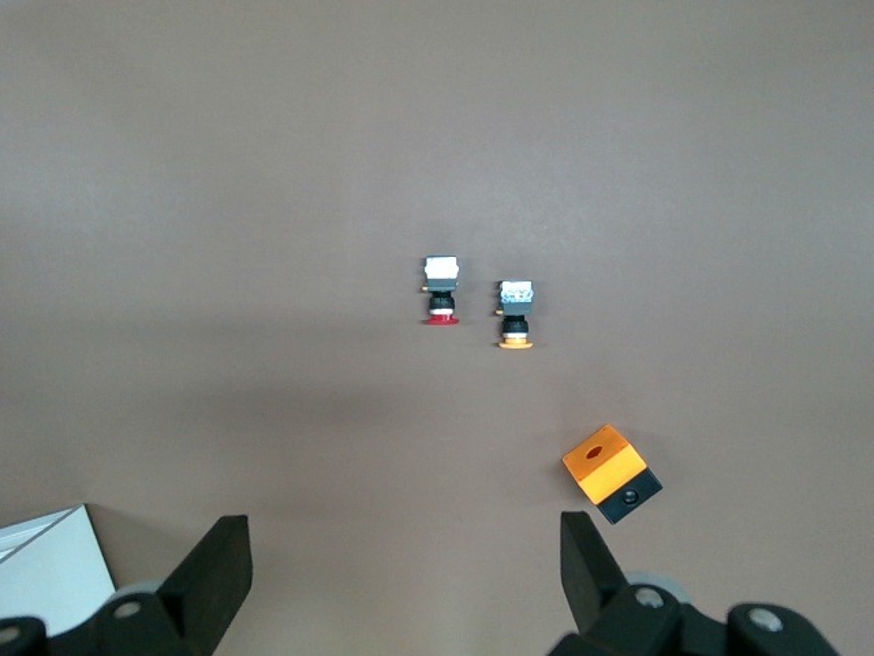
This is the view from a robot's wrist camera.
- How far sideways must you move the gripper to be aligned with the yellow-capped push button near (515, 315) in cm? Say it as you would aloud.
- Ten centimetres to the right.
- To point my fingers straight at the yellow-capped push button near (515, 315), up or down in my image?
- Up.
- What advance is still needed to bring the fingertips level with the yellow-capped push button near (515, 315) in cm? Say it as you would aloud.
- Forty-four centimetres.
